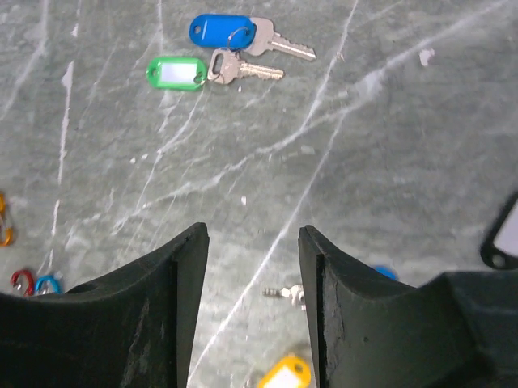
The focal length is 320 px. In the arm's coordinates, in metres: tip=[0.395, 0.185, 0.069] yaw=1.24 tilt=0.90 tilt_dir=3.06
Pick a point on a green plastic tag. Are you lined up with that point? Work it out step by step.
Green plastic tag: pixel (180, 73)
Where the gripper would land if lowered straight down: (288, 215)
Error right in the image: about -0.077 m
Error up in the image: about 0.099 m
Image right, in the arm's axes = (cos(yaw), sin(yaw)) = (cos(1.24), sin(1.24)) = (0.325, 0.946)
Image up, in the arm's axes = (-sin(yaw), cos(yaw)) = (-0.946, 0.325)
Move = error right * image right + error up * image up = -0.077 * (0.325, 0.946) + 0.099 * (-0.946, 0.325) = (-0.119, -0.041) m
New position = tip + move = (0.395, 0.185) + (-0.119, -0.041) = (0.276, 0.144) m
Distance to move = sqrt((-0.119)^2 + (-0.041)^2) = 0.126 m
Lined up (within 0.02 m)? 0.126 >= 0.02, so no
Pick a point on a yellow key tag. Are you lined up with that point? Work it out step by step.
Yellow key tag: pixel (292, 372)
Where the gripper would land if lowered straight down: (288, 215)
Error right in the image: about 0.005 m
Error up in the image: about -0.099 m
Image right, in the arm's axes = (cos(yaw), sin(yaw)) = (cos(1.24), sin(1.24)) = (0.325, 0.946)
Image up, in the arm's axes = (-sin(yaw), cos(yaw)) = (-0.946, 0.325)
Move = error right * image right + error up * image up = 0.005 * (0.325, 0.946) + (-0.099) * (-0.946, 0.325) = (0.095, -0.027) m
New position = tip + move = (0.395, 0.185) + (0.095, -0.027) = (0.490, 0.158) m
Distance to move = sqrt(0.095^2 + (-0.027)^2) = 0.099 m
Lined up (within 0.02 m)? 0.099 >= 0.02, so no
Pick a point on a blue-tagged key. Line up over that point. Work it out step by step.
Blue-tagged key: pixel (213, 30)
Where the gripper would land if lowered straight down: (288, 215)
Error right in the image: about -0.051 m
Error up in the image: about 0.125 m
Image right, in the arm's axes = (cos(yaw), sin(yaw)) = (cos(1.24), sin(1.24)) = (0.325, 0.946)
Image up, in the arm's axes = (-sin(yaw), cos(yaw)) = (-0.946, 0.325)
Move = error right * image right + error up * image up = -0.051 * (0.325, 0.946) + 0.125 * (-0.946, 0.325) = (-0.135, -0.008) m
New position = tip + move = (0.395, 0.185) + (-0.135, -0.008) = (0.260, 0.177) m
Distance to move = sqrt((-0.135)^2 + (-0.008)^2) = 0.135 m
Lined up to begin with (within 0.02 m)? 0.135 >= 0.02, so no
